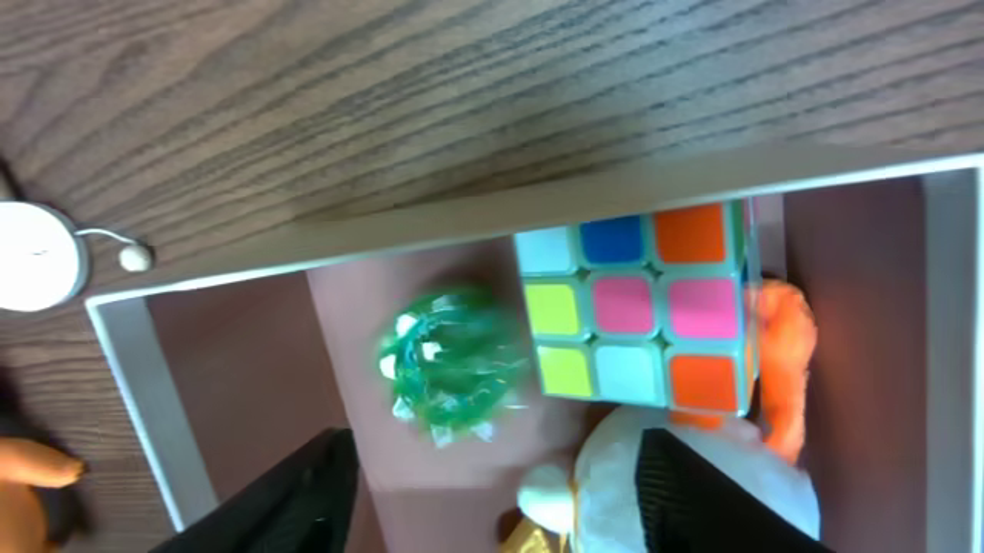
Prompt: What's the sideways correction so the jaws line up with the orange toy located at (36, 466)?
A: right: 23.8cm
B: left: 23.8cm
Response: B: left: 23.8cm

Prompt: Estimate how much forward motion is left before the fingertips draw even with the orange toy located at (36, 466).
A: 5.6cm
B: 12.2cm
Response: B: 12.2cm

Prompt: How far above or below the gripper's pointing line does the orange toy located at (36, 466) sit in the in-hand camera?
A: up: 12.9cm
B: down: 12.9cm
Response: B: down: 12.9cm

